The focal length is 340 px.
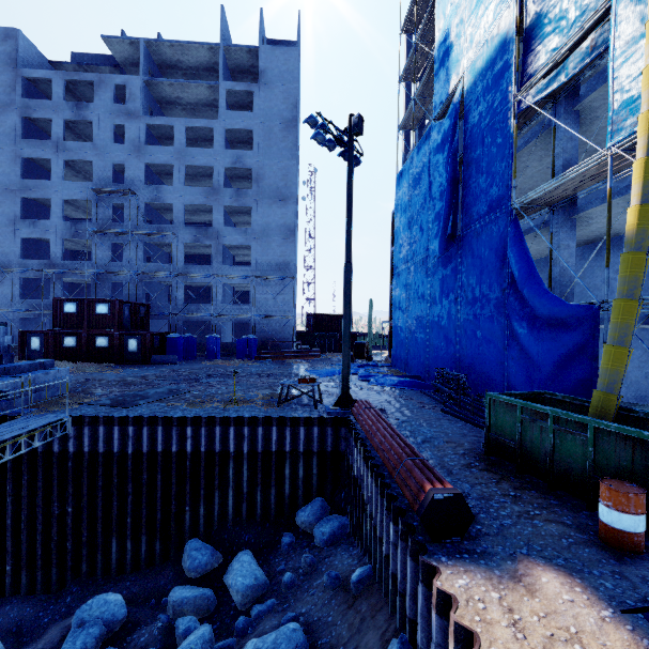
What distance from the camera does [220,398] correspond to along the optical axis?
1523 cm

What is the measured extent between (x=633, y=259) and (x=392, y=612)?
8.50 metres

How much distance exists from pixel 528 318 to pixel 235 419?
1079 centimetres

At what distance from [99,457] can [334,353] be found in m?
31.8

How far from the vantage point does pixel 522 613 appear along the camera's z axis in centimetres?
398

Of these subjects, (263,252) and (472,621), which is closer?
(472,621)

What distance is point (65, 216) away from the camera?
136 feet

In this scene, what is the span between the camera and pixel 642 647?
3.56 metres

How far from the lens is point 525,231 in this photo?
606 inches

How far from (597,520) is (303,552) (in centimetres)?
810

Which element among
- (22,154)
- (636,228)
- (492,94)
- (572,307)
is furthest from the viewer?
(22,154)

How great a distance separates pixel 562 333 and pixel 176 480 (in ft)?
44.2

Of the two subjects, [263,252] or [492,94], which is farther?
[263,252]

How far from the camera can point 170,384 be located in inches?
730

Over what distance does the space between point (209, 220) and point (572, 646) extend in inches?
1786

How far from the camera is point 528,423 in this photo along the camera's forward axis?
24.9 ft

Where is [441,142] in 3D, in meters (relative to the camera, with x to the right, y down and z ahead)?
(6.39, -9.96, 19.11)

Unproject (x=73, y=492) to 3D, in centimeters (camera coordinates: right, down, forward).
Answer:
(-877, 587, 1169)

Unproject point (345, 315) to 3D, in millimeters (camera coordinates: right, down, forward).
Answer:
(814, -314, 13187)

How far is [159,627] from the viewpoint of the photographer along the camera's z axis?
360 inches

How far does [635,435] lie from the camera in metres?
5.59

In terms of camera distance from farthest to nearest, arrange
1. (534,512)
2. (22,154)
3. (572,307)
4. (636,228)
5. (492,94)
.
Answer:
(22,154)
(492,94)
(572,307)
(636,228)
(534,512)

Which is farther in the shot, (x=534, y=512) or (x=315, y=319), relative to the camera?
(x=315, y=319)
